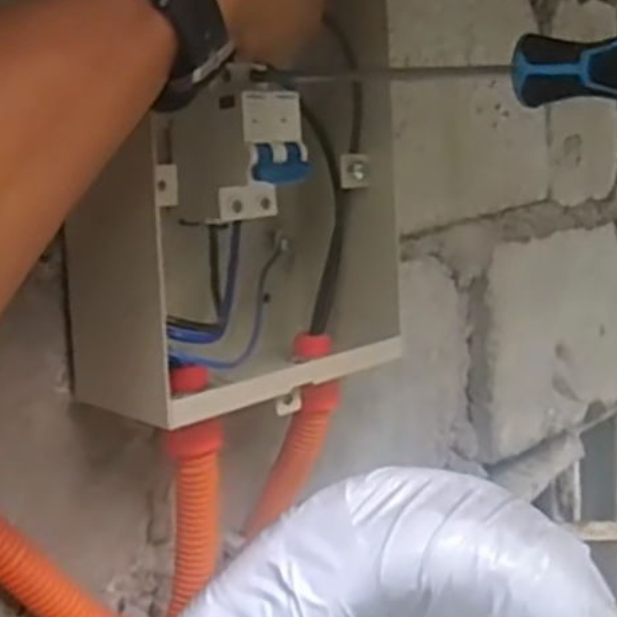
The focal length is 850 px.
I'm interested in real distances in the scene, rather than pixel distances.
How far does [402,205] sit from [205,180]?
0.194 m

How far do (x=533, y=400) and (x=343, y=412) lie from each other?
0.236m

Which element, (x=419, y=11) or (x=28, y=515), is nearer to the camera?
(x=28, y=515)

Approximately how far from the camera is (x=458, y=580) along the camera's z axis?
1.057ft

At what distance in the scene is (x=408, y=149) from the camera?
1.937 feet

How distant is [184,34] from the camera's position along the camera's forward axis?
0.939 ft

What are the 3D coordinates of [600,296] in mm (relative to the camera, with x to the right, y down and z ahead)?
(284, -11, 803)

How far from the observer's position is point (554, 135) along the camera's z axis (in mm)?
718

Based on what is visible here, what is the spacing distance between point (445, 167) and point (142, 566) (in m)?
0.330

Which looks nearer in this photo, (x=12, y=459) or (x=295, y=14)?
(x=295, y=14)

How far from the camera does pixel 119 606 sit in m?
0.477

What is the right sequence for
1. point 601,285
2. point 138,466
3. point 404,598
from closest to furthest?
point 404,598 < point 138,466 < point 601,285

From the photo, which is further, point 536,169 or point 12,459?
point 536,169

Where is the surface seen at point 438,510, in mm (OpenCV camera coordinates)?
(51, 77, 334)

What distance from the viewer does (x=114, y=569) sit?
471 millimetres

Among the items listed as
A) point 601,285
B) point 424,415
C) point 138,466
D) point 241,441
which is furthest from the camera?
point 601,285

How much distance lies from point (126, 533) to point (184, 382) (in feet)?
0.344

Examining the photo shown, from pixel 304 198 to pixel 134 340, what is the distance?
163mm

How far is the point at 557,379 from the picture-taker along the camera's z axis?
0.776 m

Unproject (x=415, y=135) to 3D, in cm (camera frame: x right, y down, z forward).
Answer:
(7.6, -12.3, 59.0)

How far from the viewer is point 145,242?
0.366 m

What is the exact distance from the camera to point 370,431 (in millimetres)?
606

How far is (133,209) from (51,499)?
0.534 feet
